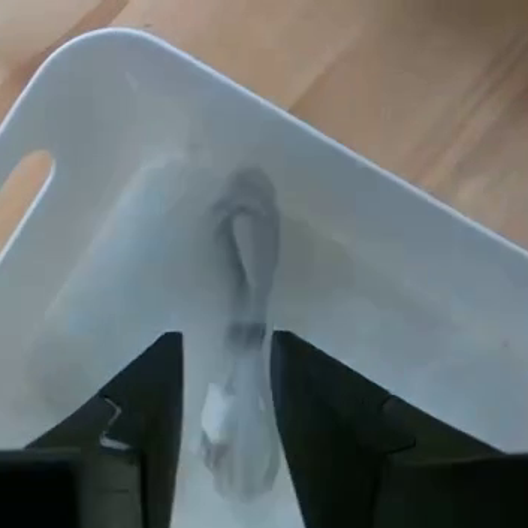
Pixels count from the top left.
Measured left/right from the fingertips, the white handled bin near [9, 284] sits 7.7 centimeters to the left.
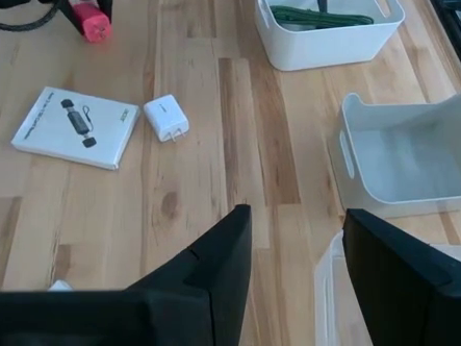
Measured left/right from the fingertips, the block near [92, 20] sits 23.5 centimeters to the left.
